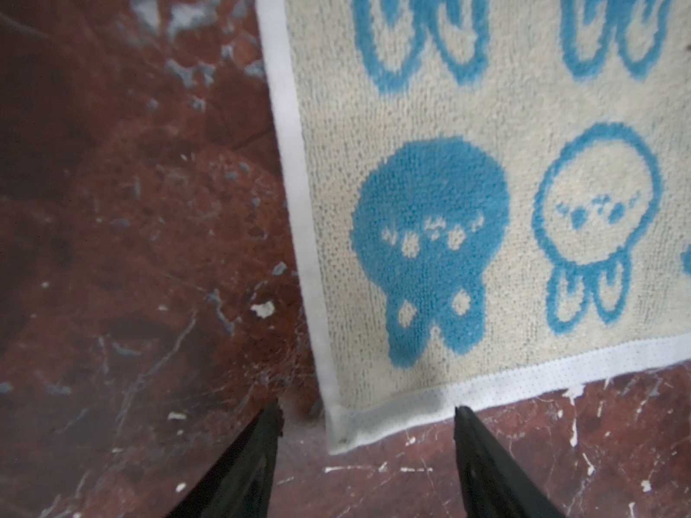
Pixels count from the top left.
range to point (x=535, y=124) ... 85 mm
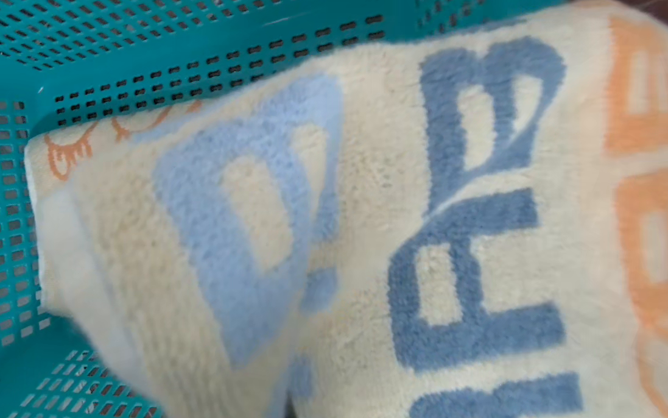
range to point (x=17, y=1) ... 184 mm
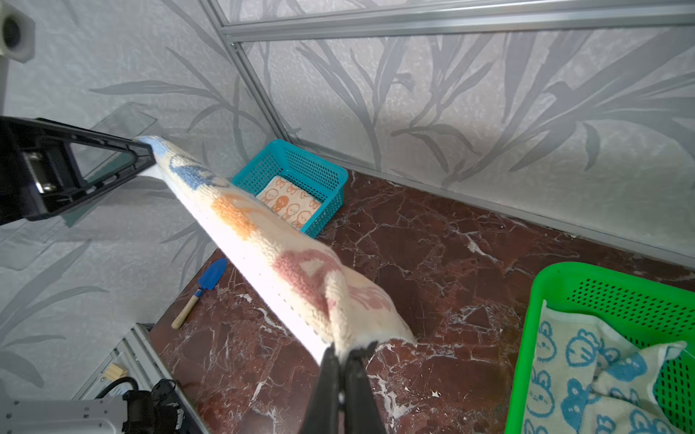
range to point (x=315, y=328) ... 94 mm
